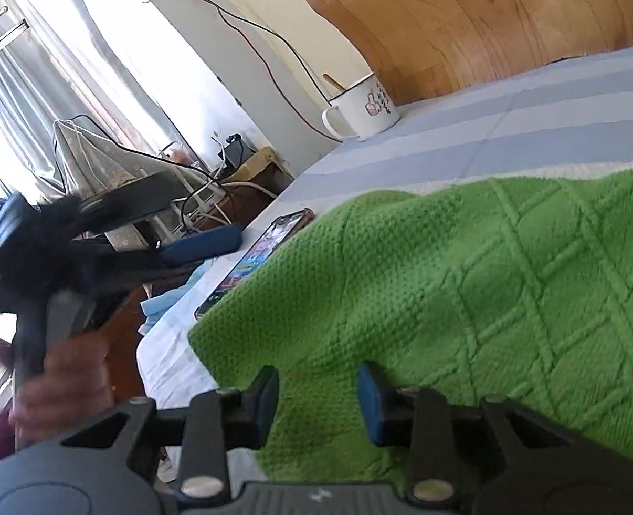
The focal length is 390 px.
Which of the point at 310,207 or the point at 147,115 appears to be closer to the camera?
the point at 310,207

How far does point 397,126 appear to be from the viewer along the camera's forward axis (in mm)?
540

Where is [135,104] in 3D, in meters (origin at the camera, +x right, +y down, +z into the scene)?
(-0.562, -0.485, 1.075)

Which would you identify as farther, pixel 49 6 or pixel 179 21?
pixel 49 6

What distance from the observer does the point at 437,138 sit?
383mm

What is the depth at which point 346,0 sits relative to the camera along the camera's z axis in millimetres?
540

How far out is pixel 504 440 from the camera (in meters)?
0.066

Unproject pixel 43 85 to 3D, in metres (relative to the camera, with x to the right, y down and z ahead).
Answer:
(-1.577, -1.029, 1.727)

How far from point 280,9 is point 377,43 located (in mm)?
216

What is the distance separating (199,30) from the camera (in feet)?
2.278

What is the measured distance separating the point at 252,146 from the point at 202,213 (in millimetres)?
185

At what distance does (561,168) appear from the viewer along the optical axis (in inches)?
7.80

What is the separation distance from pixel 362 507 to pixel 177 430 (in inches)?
2.00

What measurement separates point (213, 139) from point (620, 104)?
0.908 meters

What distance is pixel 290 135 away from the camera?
2.628ft

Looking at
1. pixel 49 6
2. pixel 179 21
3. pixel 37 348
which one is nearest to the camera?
pixel 37 348

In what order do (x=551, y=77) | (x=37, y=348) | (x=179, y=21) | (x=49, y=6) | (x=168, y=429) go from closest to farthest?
(x=168, y=429), (x=37, y=348), (x=551, y=77), (x=179, y=21), (x=49, y=6)

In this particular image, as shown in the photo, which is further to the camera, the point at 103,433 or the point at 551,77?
the point at 551,77

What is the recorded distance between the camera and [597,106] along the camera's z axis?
222 mm

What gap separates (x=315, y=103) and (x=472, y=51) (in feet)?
1.298

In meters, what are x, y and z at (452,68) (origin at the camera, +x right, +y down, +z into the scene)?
(0.204, -0.288, 0.524)

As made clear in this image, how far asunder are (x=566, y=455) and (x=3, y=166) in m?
2.621

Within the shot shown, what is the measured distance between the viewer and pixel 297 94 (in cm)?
78.8
